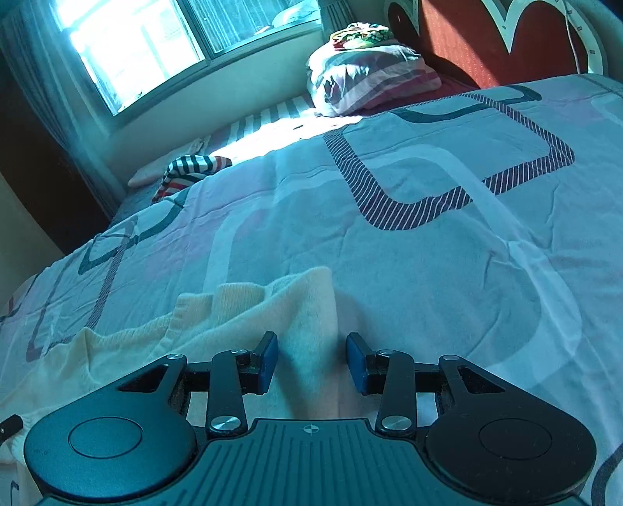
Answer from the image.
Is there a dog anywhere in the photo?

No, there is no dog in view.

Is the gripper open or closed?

Open

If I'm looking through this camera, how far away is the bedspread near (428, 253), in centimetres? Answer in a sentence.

It's about 18.3 centimetres away.

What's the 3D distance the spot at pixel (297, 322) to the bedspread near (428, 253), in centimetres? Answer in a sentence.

I'd say 10.1 centimetres.

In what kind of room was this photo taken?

It was taken in a bedroom.

